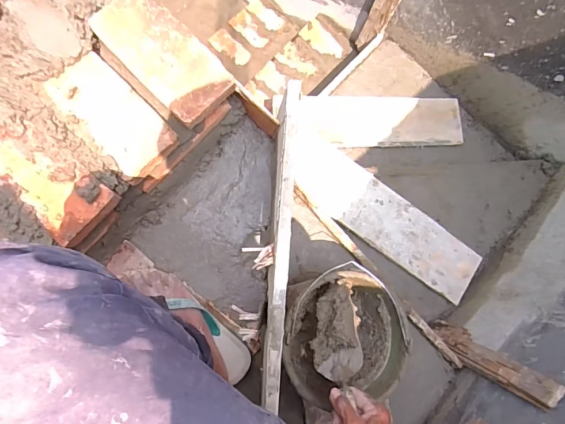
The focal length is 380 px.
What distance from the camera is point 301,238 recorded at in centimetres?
88.8

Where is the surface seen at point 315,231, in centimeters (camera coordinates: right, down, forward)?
(7.7, 4.5, 90.0)

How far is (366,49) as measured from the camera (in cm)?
134.6

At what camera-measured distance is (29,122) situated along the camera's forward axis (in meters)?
0.50

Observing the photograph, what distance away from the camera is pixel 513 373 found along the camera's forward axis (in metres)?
0.76

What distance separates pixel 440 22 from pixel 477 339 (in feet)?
3.02

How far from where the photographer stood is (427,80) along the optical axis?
1373 mm

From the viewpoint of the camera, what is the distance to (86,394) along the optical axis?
0.704 ft

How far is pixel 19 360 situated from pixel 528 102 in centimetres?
139.1

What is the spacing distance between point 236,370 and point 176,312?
142mm

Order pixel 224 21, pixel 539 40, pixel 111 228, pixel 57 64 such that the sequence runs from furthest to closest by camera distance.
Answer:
pixel 224 21 → pixel 539 40 → pixel 111 228 → pixel 57 64

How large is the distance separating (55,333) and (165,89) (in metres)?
0.40

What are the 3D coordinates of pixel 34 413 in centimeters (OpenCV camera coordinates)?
(-12.8, 10.4, 19.7)

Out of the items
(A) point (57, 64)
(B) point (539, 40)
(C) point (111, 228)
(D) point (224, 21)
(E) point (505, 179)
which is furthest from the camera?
(D) point (224, 21)

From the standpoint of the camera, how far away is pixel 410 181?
3.950 ft

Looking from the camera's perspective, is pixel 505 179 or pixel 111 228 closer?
pixel 111 228

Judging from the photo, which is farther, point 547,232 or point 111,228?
point 547,232

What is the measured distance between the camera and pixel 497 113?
1298mm

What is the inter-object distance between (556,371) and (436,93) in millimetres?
972

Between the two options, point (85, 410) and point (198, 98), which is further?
point (198, 98)

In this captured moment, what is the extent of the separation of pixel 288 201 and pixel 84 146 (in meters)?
0.28

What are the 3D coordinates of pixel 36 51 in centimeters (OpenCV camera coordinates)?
(-32.6, -21.2, 50.4)

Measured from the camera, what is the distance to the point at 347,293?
66.5 cm
